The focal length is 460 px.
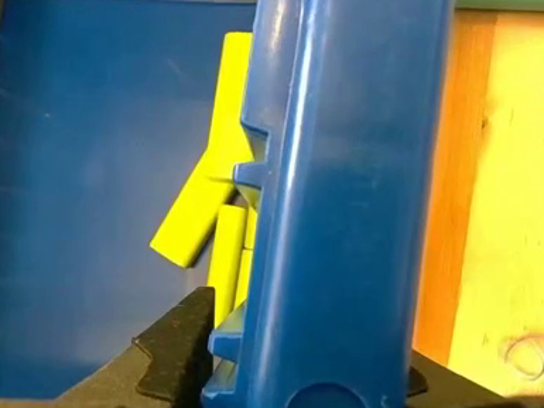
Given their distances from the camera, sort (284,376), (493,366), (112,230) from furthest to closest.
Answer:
(112,230)
(493,366)
(284,376)

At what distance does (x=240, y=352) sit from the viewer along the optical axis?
64mm

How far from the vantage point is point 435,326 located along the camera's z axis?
0.206 meters

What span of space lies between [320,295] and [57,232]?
27.4cm

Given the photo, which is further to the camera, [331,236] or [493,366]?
[493,366]

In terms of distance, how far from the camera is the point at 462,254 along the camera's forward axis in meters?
0.208

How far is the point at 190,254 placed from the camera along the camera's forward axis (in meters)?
0.263

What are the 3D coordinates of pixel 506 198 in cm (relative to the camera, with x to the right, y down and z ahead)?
(9.8, -0.2, 20.5)

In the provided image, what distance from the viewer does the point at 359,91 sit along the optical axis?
0.065m

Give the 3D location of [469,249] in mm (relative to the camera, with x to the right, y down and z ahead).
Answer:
(84, 20, 207)

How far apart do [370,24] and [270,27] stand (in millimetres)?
19

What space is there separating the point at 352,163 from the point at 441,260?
0.531 feet

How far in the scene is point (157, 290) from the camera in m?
0.276

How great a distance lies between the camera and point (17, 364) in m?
0.280

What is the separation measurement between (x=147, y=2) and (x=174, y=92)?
0.225 feet

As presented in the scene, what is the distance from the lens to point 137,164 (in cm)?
28.9

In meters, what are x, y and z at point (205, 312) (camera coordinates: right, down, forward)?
(-0.013, 0.021, 0.086)

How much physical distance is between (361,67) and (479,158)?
0.165m

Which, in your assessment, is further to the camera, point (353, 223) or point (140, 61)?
point (140, 61)

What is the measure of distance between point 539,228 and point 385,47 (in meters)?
0.165

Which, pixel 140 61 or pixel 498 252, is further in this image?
pixel 140 61

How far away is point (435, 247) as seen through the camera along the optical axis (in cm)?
21.1

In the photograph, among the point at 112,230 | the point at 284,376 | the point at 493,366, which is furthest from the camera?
the point at 112,230
